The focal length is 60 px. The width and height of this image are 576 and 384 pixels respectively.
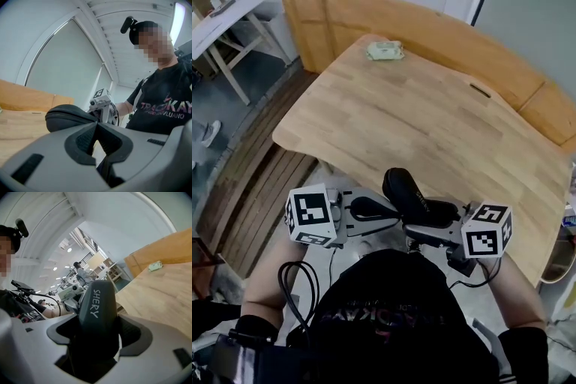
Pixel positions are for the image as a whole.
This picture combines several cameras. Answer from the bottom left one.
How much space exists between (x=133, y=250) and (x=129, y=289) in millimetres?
782

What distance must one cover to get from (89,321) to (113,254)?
205.6cm

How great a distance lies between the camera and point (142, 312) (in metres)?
0.285

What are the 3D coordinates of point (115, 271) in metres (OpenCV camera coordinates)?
(0.779, -0.675, 2.117)

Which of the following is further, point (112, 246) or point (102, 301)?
point (112, 246)

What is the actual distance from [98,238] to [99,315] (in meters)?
2.331

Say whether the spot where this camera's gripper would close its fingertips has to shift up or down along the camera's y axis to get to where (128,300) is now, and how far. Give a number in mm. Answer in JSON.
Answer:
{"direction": "down", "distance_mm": 64}

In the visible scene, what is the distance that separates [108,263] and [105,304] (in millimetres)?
2522

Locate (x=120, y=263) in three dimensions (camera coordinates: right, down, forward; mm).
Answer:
(795, -782, 1628)

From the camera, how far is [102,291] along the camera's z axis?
10.1 cm

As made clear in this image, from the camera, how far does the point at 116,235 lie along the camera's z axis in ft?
2.804

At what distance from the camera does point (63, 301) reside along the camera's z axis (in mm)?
190

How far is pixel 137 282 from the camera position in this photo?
0.560 meters

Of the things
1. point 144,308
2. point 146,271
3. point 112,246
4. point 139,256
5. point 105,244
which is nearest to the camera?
point 144,308

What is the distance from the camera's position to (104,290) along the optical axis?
0.338ft

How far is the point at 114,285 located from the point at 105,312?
4.932 ft

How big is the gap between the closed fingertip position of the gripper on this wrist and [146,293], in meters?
0.490

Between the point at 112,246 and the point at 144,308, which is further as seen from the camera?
the point at 112,246

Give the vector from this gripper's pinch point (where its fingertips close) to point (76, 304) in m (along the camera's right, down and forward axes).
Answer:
(-0.046, -0.006, 0.036)

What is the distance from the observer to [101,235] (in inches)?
50.16

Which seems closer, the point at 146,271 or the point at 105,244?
the point at 146,271

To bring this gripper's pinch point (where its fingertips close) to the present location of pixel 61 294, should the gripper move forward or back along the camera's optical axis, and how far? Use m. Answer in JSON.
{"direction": "forward", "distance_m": 0.086}

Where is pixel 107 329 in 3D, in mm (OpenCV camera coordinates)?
(18, 65, 77)

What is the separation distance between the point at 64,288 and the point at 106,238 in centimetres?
175.2

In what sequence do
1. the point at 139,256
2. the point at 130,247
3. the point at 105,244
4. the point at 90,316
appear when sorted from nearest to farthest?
the point at 90,316 → the point at 139,256 → the point at 130,247 → the point at 105,244

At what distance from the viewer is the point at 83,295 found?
18.8 centimetres

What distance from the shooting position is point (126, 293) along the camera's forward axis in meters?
0.576
